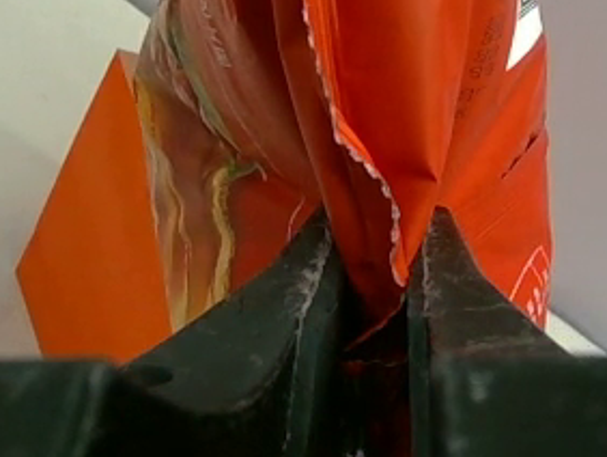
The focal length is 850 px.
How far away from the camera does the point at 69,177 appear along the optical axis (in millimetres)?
486

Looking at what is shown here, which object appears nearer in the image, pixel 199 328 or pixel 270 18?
pixel 199 328

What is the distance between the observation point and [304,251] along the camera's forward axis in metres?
0.119

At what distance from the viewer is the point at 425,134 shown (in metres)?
0.116

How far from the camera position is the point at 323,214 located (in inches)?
5.12

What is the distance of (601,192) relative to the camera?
27.00 inches

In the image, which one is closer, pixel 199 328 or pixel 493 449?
pixel 493 449

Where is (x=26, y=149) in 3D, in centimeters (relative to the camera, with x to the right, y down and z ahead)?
(-20.5, -6.1, 66.3)

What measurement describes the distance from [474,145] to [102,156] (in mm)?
326

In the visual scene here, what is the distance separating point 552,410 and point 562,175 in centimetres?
69.3

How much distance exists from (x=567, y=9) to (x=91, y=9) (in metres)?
0.407

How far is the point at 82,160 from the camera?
18.34 inches

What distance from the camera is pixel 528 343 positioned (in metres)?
0.082

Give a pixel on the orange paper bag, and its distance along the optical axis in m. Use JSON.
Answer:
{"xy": [80, 229], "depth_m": 0.492}

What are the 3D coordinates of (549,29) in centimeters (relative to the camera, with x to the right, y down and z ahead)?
(18.2, -14.7, 59.7)

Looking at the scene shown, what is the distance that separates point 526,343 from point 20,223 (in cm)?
59.7

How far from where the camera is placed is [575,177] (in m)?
0.687

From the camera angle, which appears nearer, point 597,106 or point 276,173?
point 276,173
